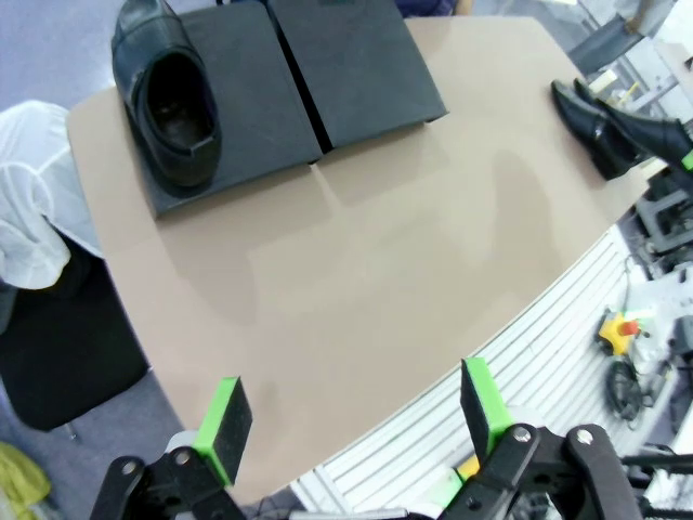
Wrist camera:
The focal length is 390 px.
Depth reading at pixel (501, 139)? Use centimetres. Roughly 68cm.
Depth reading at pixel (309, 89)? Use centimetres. Roughly 48cm.
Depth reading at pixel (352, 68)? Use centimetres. Roughly 50cm.
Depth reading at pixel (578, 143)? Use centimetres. Roughly 77cm.
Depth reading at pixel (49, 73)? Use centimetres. Roughly 128cm.
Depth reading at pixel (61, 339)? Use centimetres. Roughly 76cm.
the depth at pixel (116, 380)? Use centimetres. Roughly 79cm.
